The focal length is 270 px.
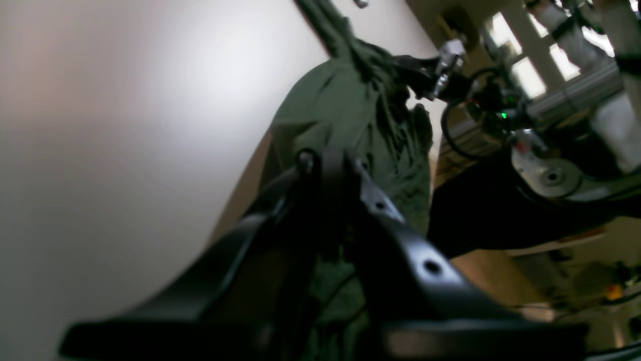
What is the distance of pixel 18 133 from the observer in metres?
0.158

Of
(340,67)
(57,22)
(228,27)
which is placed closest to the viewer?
(57,22)

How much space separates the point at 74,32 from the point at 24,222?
5.53 inches

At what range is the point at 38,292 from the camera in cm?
14.4

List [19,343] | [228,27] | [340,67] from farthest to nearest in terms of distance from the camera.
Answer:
[340,67] → [228,27] → [19,343]

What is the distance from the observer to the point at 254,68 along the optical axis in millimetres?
306

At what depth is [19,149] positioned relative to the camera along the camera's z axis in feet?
0.514

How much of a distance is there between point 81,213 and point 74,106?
7.5 centimetres

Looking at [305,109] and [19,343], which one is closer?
[19,343]

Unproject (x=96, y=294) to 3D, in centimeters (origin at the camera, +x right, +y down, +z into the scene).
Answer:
(-13.6, 6.6, 15.9)

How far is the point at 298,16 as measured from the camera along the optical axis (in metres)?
0.401

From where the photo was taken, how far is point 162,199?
0.655 feet

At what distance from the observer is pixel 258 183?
259 mm

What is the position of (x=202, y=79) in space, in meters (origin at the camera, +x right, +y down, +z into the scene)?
(-0.116, -0.097, 0.255)

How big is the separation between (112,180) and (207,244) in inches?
3.02

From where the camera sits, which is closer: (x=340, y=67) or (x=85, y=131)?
(x=85, y=131)

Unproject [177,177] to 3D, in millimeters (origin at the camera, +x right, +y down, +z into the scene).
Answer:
(-116, -5, 212)

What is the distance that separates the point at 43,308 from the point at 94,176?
0.260ft

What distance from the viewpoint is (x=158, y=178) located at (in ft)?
0.664

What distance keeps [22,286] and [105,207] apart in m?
0.055

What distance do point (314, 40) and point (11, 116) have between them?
34.9cm

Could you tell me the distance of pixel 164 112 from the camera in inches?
8.71
